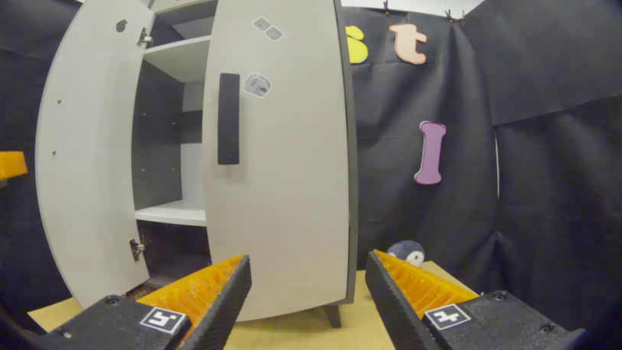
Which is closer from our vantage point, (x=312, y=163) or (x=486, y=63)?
(x=312, y=163)

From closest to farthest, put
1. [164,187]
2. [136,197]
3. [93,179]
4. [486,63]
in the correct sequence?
1. [93,179]
2. [136,197]
3. [164,187]
4. [486,63]

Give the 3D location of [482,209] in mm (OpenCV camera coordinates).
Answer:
(791, 191, 921)

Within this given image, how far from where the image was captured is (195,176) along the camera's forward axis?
0.752m

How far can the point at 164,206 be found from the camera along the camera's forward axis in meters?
0.605

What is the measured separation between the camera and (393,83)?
0.935 metres

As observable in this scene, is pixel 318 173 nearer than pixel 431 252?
Yes

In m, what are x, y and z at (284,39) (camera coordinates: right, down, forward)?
(-0.050, -0.299, 0.409)

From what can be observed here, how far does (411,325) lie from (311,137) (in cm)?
39.3

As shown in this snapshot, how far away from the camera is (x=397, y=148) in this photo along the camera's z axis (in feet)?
3.187

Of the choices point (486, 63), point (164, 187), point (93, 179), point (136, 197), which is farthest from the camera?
point (486, 63)

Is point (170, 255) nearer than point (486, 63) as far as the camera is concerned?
Yes

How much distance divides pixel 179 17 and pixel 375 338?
110.7 centimetres

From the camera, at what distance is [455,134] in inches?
36.71

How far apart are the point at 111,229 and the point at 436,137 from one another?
1.160m

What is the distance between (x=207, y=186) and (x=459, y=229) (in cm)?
105.9

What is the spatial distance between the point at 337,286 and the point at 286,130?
36.9cm

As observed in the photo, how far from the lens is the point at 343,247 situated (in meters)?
0.462

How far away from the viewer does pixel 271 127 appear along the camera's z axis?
417 mm

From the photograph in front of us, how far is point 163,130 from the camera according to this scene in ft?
2.034

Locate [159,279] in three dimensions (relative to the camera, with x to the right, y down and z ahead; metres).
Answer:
(-0.417, 0.341, 0.536)

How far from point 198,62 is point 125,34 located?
236mm

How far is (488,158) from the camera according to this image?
35.41 inches
